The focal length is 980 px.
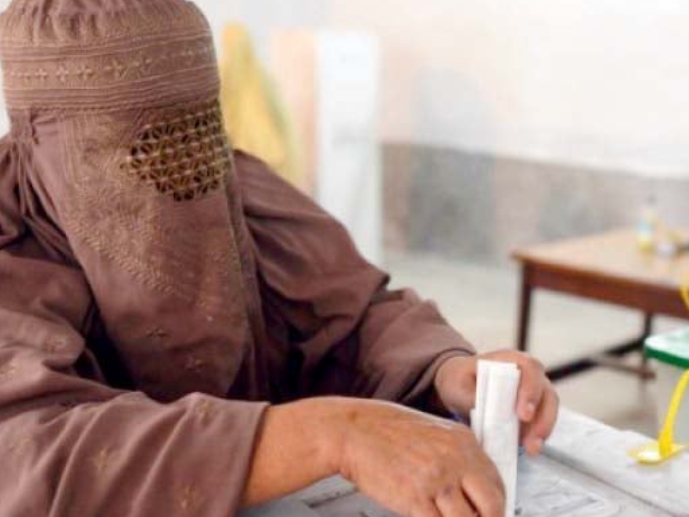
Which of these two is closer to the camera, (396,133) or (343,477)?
(343,477)

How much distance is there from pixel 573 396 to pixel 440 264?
2551mm

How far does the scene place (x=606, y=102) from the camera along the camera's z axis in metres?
5.14

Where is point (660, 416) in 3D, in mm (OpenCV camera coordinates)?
(441, 221, 1337)

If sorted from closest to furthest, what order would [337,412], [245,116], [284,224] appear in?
[337,412]
[284,224]
[245,116]

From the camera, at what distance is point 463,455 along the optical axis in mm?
760

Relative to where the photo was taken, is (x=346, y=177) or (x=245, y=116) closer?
(x=245, y=116)

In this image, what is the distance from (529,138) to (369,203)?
0.98 metres

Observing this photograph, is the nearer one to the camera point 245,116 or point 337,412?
point 337,412

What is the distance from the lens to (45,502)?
0.76 meters

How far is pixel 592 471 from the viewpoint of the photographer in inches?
36.1

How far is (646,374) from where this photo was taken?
139 inches

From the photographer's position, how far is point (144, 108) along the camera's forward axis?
3.13ft

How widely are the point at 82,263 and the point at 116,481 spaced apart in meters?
0.27

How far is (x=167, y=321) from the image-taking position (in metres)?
0.98

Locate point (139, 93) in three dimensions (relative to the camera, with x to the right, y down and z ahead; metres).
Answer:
(-0.19, -0.16, 0.95)

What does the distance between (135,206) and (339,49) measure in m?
4.47

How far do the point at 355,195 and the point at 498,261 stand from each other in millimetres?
983

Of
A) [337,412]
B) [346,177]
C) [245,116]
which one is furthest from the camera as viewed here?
[346,177]

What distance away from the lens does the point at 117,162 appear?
95 centimetres

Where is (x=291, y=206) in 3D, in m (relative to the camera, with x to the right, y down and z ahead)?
(-0.07, -0.06, 1.21)

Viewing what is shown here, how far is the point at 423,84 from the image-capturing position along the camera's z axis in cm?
615

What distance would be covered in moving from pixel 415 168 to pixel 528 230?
0.98m
